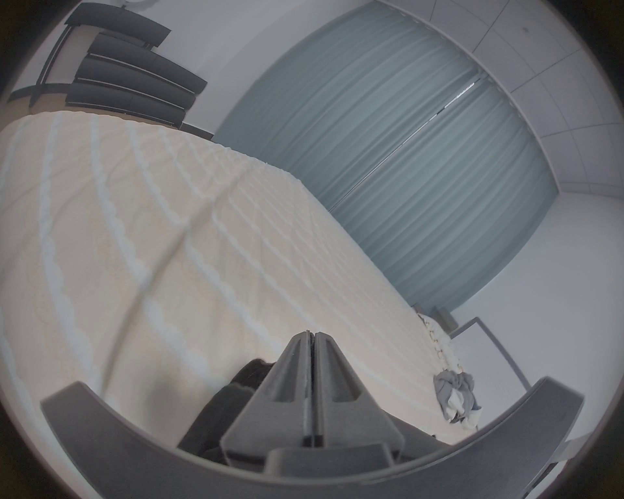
Estimate the distance from the camera to the surface at 209,122. Use a full sentence.
The surface at 209,122 sits 1.43 metres from the camera.
How far is the surface at 380,278 from where the picture was taken? Use a full sentence.
In this image, the depth of the surface at 380,278 is roughly 0.97 metres.
How far away from the viewer does the surface at 339,172 sit? Use a full sentence.
Seen from the camera, the surface at 339,172 lies at a depth of 1.40 metres.
Could you work out the distance between the surface at 380,278 and the surface at 209,122? Use a full sentence.
As the crow flies, the surface at 380,278 to the surface at 209,122 is 2.29 metres.
From this vantage point, how far off is the surface at 411,185? Use a full sentence.
The distance between the lens and the surface at 411,185 is 1.28 metres.
From the camera, how far is the surface at 398,252? Use a full sentence.
Along the camera's viewing axis, the surface at 398,252 is 1.45 metres out.
